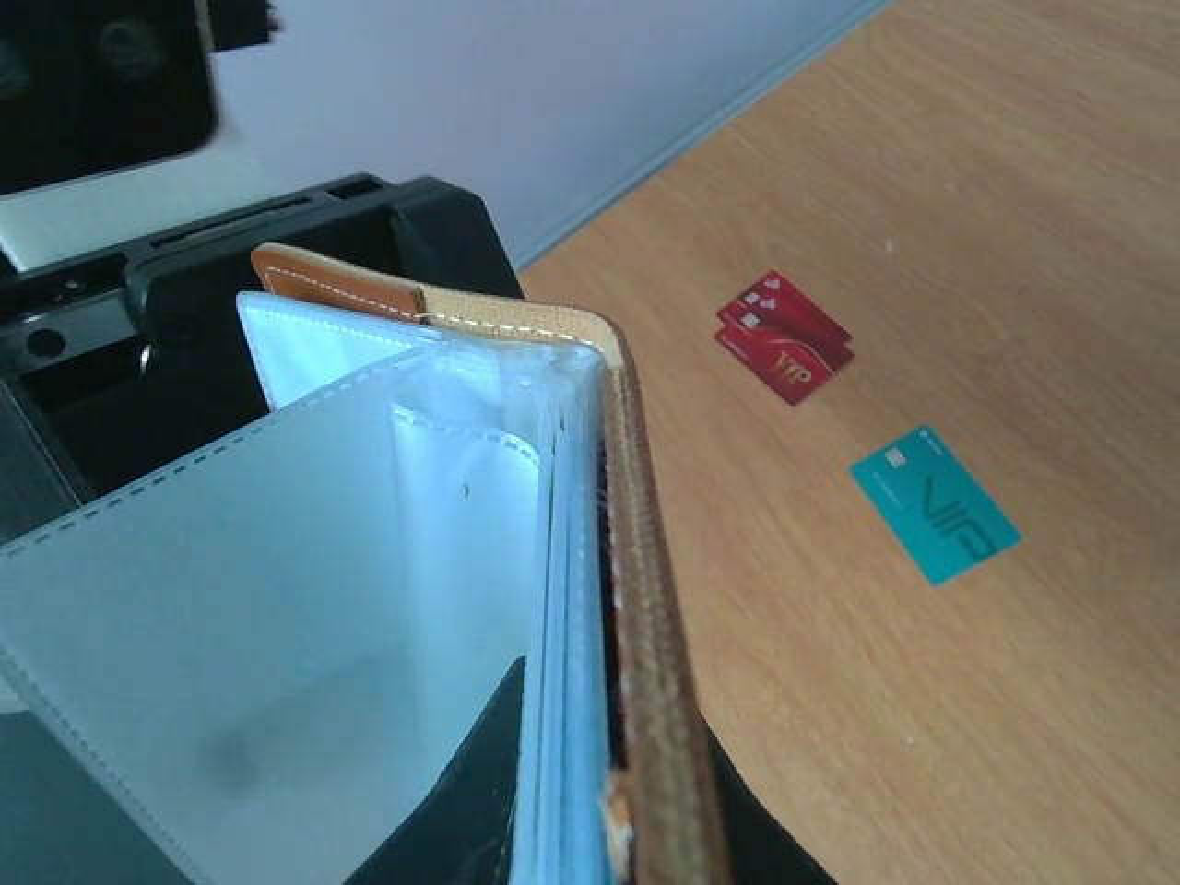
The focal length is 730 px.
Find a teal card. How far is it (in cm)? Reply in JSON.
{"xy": [932, 502], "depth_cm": 40.8}
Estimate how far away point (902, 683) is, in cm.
37.4
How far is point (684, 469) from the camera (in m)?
0.48
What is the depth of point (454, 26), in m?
0.54
